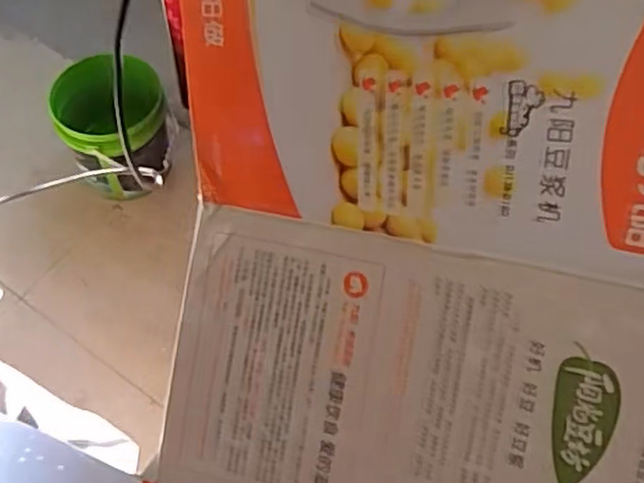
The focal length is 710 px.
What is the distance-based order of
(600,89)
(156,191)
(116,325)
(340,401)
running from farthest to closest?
(156,191), (116,325), (340,401), (600,89)

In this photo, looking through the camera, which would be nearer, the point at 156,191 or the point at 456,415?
the point at 456,415

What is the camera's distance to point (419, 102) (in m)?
0.424

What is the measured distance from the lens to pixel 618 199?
398mm

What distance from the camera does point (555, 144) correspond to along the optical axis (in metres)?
0.402

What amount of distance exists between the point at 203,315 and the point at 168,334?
101.8 centimetres

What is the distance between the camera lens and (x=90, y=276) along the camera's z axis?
1554mm

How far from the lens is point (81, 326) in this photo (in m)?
1.492

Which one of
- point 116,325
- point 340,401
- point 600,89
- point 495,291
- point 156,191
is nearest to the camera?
point 600,89

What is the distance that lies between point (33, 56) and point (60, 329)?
86.6cm

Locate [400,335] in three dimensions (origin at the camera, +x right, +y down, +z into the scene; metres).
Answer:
(0.052, 0.062, 0.476)

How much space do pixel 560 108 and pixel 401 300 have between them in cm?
15.8

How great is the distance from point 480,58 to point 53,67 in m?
1.776

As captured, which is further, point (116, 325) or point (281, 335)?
point (116, 325)

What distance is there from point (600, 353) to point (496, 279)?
72 millimetres

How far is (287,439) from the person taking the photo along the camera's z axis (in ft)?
1.674

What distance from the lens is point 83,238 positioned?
159.5 centimetres

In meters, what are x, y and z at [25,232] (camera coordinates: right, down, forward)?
(-0.681, -0.020, 1.580)

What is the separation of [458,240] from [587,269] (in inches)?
3.03

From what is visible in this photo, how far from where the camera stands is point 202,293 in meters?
0.533

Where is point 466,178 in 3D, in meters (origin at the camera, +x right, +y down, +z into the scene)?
(0.087, -0.038, 0.434)

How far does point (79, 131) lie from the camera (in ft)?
4.809

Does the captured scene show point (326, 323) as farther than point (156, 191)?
No
